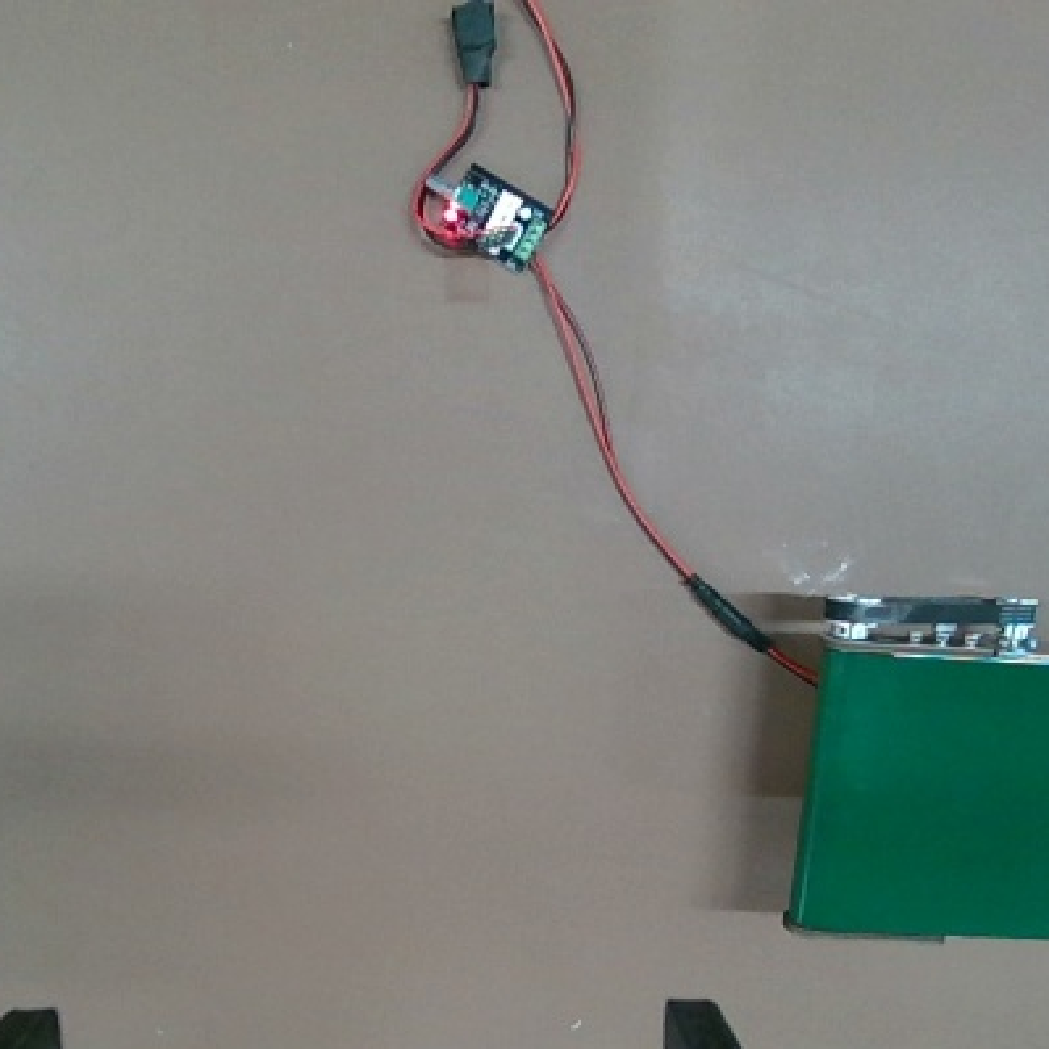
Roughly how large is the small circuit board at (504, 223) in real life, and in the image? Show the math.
Physical size: about 4.9 cm
Endpoints: (453, 195), (538, 242)
Size in pixels = sqrt((538 - 453)^2 + (242 - 195)^2) = 97 px
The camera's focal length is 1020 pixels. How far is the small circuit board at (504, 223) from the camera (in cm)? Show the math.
Depth = focal length * physical size / size in pixels = 1020 * 4.9 / 97 = 51.5 cm
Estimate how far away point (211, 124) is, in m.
0.513
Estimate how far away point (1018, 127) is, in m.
0.518
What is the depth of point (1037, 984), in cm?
61.1
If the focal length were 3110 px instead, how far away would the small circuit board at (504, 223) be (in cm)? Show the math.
Depth = focal length * physical size / size in pixels = 3110 * 4.9 / 97 = 157.1 cm
